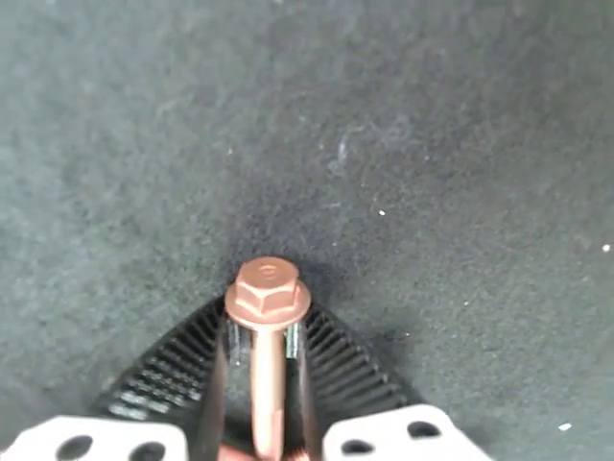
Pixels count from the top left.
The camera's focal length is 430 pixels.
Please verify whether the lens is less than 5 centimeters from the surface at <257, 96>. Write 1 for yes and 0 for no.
0
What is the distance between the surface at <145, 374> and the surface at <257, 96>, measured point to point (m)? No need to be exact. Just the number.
0.06
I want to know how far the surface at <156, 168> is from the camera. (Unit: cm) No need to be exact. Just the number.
10
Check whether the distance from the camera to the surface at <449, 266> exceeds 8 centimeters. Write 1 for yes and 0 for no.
1
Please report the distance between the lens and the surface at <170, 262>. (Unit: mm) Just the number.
114
